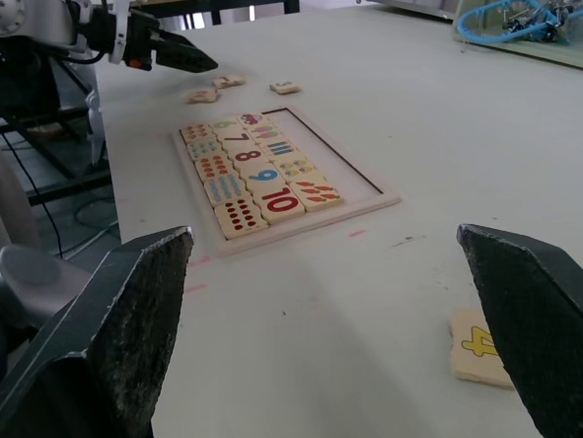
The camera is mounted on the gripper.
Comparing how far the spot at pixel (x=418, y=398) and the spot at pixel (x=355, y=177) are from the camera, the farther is the spot at pixel (x=355, y=177).
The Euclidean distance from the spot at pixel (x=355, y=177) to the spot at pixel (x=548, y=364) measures 23.0 centimetres.
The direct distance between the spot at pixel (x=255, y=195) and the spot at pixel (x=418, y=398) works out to 16.6 centimetres.
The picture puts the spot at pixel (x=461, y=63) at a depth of 49.6 centimetres.
